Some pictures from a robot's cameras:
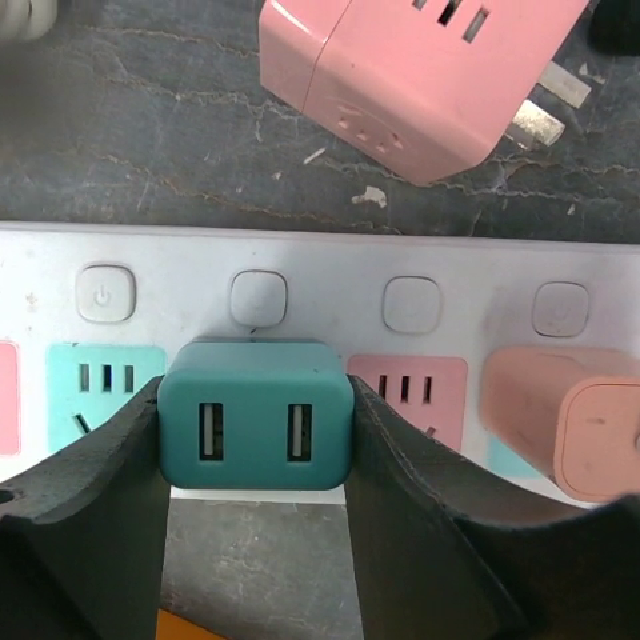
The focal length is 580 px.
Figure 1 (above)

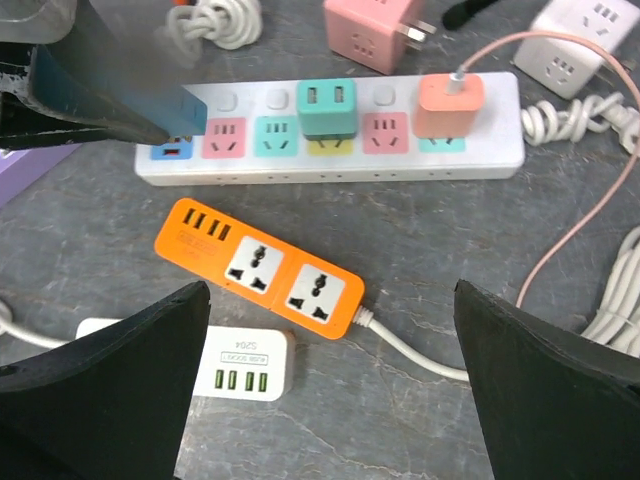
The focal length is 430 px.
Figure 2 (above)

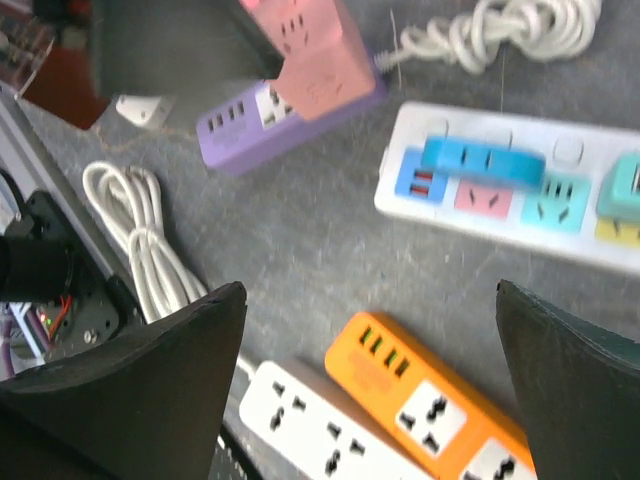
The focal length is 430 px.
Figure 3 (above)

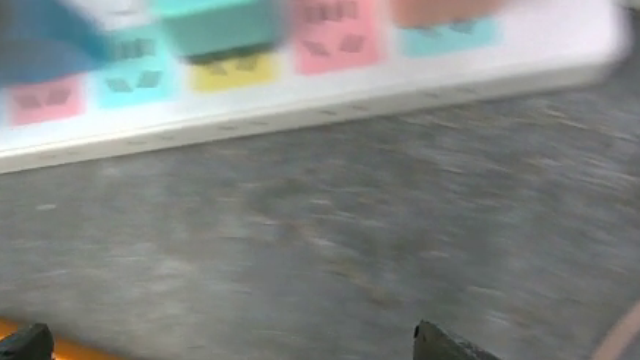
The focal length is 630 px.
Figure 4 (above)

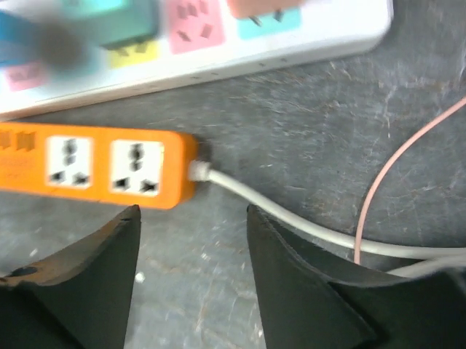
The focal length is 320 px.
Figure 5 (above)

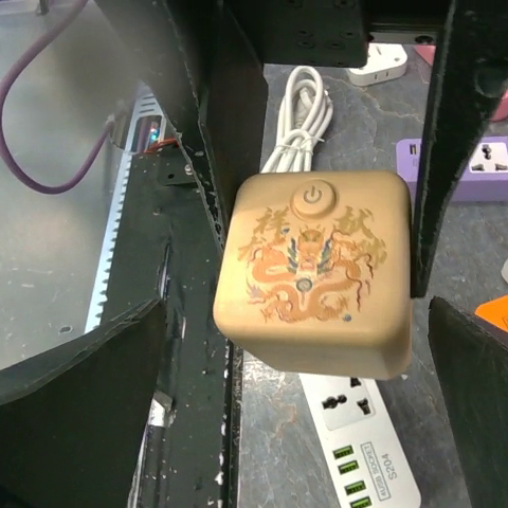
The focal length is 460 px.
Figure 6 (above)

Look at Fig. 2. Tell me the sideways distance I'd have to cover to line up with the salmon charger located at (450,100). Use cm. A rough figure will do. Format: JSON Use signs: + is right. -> {"right_cm": 8}
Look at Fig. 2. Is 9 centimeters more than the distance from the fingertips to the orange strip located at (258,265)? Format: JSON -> {"estimate": false}
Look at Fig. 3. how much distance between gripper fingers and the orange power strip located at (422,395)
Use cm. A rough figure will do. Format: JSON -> {"estimate_cm": 14}
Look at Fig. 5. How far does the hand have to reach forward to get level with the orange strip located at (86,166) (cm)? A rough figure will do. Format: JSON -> {"estimate_cm": 6}
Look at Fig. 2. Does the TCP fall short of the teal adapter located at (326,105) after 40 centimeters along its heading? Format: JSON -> {"estimate": false}
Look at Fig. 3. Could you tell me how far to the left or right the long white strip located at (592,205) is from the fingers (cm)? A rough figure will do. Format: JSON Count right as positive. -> {"right_cm": 13}
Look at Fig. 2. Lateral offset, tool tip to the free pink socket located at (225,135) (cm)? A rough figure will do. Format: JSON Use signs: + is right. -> {"right_cm": -8}
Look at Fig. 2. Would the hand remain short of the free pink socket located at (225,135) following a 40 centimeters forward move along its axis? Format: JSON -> {"estimate": false}
